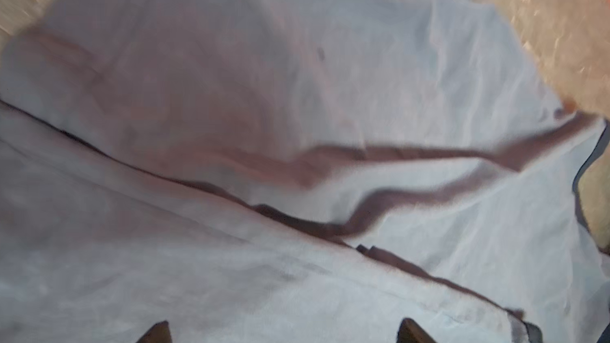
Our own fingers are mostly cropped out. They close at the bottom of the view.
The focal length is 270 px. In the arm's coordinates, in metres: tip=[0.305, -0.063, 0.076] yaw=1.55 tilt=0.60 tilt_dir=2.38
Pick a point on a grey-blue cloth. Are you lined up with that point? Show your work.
Grey-blue cloth: pixel (258, 106)
Going straight down, the gripper lands at: (229, 270)
Error right in the image ≈ 0.017 m
Error up in the image ≈ 0.088 m
Image right, in the arm's axes = (cos(yaw), sin(yaw)) = (cos(1.55), sin(1.55)) = (0.021, 1.000)
Image up, in the arm's axes = (-sin(yaw), cos(yaw)) = (-1.000, 0.021)
Move = error right * image right + error up * image up = 0.017 * (0.021, 1.000) + 0.088 * (-1.000, 0.021) = (-0.088, 0.019) m
Target = tip + move = (0.305, -0.063) + (-0.088, 0.019) = (0.217, -0.044) m
Distance to move = sqrt((-0.088)^2 + 0.019^2) = 0.090 m
Lined up (within 0.02 m)? 0.090 >= 0.02, so no
